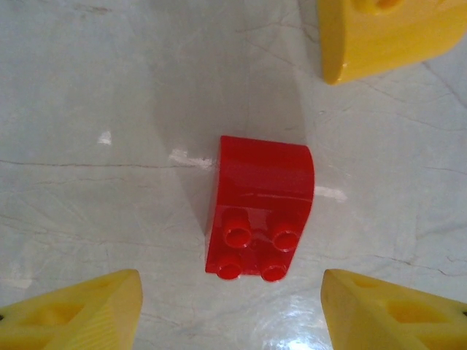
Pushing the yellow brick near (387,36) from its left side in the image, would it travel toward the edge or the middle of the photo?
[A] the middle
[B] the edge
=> [B]
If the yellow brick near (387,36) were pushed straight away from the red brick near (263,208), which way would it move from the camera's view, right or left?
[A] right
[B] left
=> [A]
